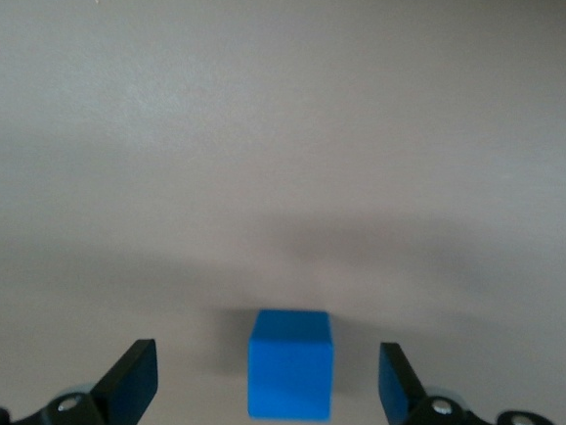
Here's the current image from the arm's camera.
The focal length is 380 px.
### Looking at this photo, what's the depth of pixel column 252, row 207 in centimetres?
25.7 centimetres.

### Find a blue block. Give the pixel, then the depth in centimetres.
column 289, row 365, 21.9 centimetres

